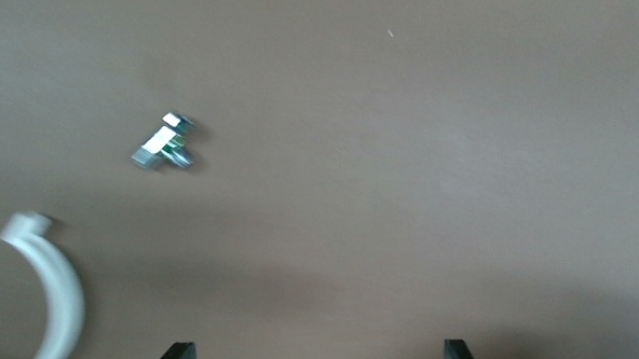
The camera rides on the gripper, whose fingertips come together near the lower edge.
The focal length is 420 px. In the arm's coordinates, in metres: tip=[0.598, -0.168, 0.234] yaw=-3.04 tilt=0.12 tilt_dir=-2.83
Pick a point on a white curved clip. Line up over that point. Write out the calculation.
White curved clip: at (25, 230)
Going straight down, the gripper lands at: (308, 242)
Error right in the picture ≈ -0.244 m
Error up in the picture ≈ 0.023 m
Picture right, in the arm's axes = (cos(yaw), sin(yaw)) = (cos(-3.04), sin(-3.04)) = (-0.995, -0.101)
Picture up, in the arm's axes = (-sin(yaw), cos(yaw)) = (0.101, -0.995)
Move = error right × picture right + error up × picture up = -0.244 × (-0.995, -0.101) + 0.023 × (0.101, -0.995) = (0.245, 0.002) m
New position = tip + move = (0.598, -0.168) + (0.245, 0.002) = (0.843, -0.166) m
Length of the move = √(0.245² + 0.002²) = 0.245 m
Lined up before the move (within 0.02 m)? 0.245 ≥ 0.02, so no
